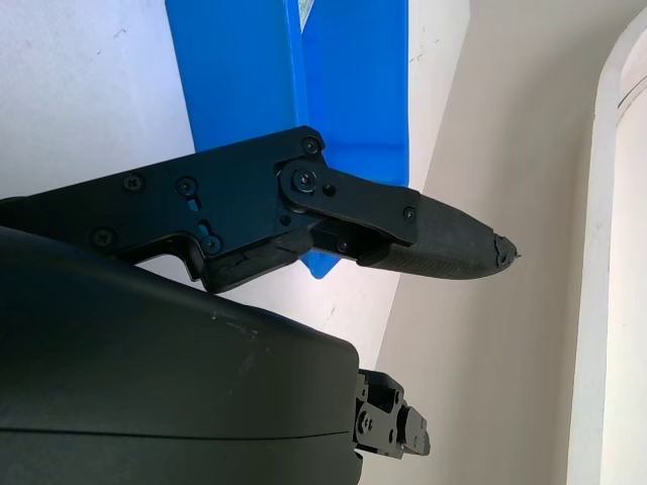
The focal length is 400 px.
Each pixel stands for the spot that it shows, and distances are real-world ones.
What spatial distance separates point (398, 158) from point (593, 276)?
1.532 feet

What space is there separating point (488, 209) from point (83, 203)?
2.737 feet

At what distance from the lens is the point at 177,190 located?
7.6cm

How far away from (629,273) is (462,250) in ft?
2.477

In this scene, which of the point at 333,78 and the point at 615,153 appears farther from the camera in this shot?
the point at 615,153

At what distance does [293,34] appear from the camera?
0.162 m

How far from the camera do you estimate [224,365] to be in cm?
6.6

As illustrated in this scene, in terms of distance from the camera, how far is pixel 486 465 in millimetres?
686

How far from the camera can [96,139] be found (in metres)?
0.166

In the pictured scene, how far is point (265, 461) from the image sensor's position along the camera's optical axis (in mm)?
71

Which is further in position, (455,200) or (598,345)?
(455,200)

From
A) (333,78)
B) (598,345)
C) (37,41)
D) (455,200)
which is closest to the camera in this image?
(37,41)

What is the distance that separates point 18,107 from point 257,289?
18.0cm

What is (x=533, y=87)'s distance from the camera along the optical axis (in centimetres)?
84.2

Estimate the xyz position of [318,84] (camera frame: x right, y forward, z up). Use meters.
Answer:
(-0.011, 0.324, 0.130)

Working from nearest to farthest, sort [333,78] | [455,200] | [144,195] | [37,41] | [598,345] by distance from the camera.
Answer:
[144,195], [37,41], [333,78], [598,345], [455,200]

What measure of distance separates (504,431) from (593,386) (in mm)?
188

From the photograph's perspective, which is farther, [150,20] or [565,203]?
[565,203]

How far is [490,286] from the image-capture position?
30.38 inches

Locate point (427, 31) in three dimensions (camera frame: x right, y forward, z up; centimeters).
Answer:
(12.9, 53.6, 28.8)

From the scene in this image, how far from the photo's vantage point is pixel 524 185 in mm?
802

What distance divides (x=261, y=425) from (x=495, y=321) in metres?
0.761

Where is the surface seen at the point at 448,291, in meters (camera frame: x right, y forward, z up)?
(0.233, 0.794, -0.096)
